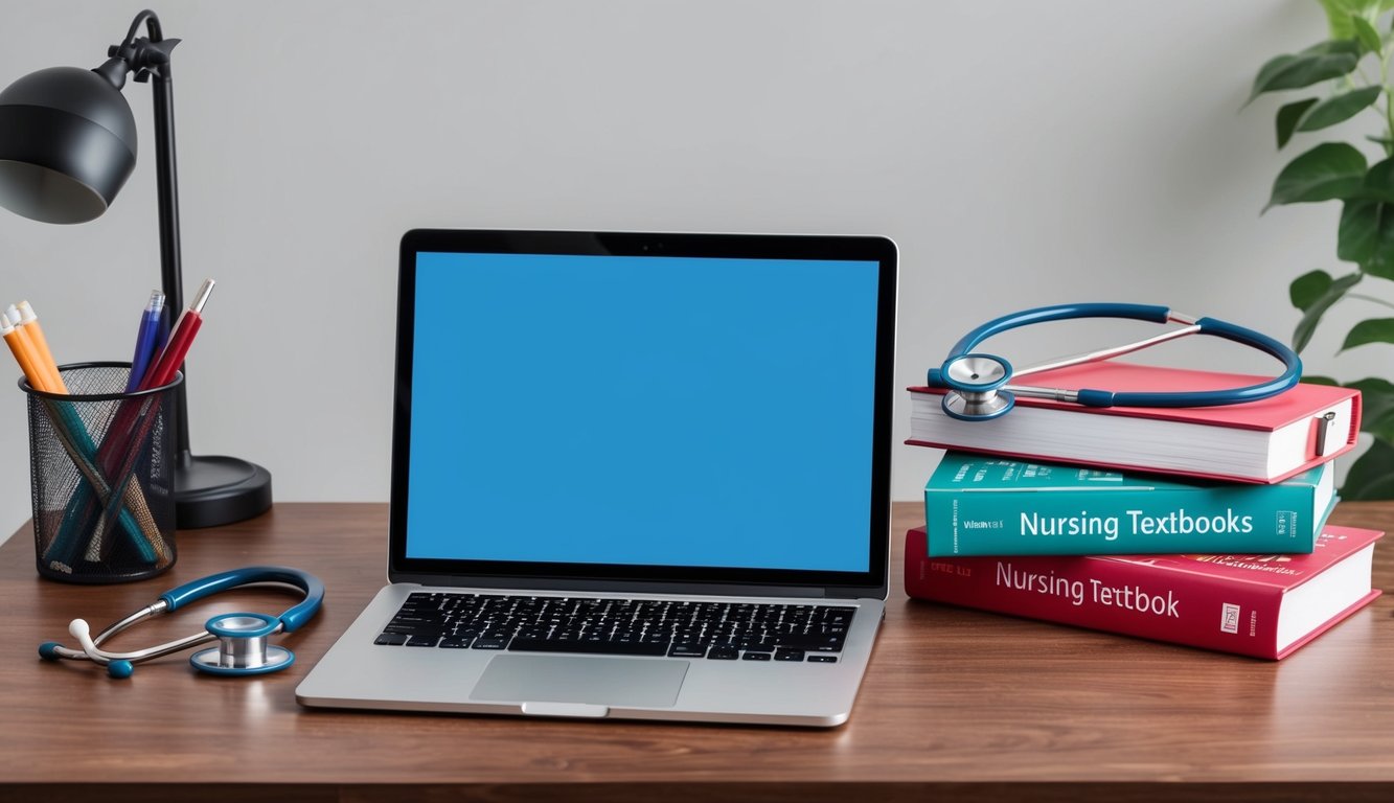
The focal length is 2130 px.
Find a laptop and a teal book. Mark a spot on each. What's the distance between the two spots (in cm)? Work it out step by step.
Laptop: at (631, 477), depth ≈ 132.3 cm
Teal book: at (1114, 510), depth ≈ 124.1 cm
Difference in the image plane ≈ 28.5 cm
Depth difference = 132.3 - 124.1 = 8.2 cm
Total distance = √(difference in the image plane² + depth difference²) = √(28.5² + 8.2²) = 29.7 cm
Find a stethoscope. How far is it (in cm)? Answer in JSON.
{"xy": [996, 371], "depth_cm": 130.4}
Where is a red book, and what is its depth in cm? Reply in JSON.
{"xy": [1168, 593], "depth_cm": 122.8}
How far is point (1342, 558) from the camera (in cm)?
126.2
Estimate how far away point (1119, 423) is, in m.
1.262
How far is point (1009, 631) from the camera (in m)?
1.266
